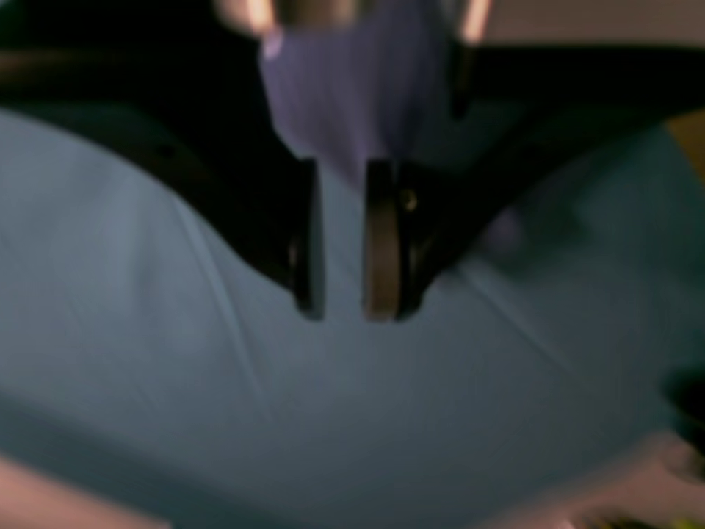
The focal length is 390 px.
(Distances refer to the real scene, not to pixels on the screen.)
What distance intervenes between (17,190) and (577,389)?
1.801ft

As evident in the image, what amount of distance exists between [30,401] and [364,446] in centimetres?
36.0

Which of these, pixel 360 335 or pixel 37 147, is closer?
pixel 37 147

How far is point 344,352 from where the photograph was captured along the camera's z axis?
1.295 feet

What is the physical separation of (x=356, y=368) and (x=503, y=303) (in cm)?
15.9

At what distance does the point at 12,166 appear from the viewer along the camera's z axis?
0.29 meters

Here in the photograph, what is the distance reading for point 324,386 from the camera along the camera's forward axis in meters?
0.42

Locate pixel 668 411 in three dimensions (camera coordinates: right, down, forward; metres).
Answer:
(0.358, 0.167, 0.455)

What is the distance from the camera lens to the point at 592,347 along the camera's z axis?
1.323ft

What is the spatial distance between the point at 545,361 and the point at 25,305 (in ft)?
1.63

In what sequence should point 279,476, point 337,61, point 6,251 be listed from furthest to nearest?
point 279,476 > point 6,251 > point 337,61

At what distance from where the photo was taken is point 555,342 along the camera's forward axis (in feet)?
1.31

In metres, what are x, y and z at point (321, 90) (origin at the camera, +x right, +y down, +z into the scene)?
(-0.022, -0.121, 0.274)

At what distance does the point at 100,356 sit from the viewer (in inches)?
15.05

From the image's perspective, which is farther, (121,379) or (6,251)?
(121,379)

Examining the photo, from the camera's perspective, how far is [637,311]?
1.257 feet

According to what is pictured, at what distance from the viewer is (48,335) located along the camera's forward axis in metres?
0.37

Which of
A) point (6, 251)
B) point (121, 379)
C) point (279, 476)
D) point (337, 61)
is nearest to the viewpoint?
point (337, 61)

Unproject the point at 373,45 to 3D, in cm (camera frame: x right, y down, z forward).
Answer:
(1.4, -14.4, 26.2)

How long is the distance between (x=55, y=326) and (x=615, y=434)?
605 mm

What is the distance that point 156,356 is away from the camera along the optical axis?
38.6 centimetres

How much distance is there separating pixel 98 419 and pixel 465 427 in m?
0.41
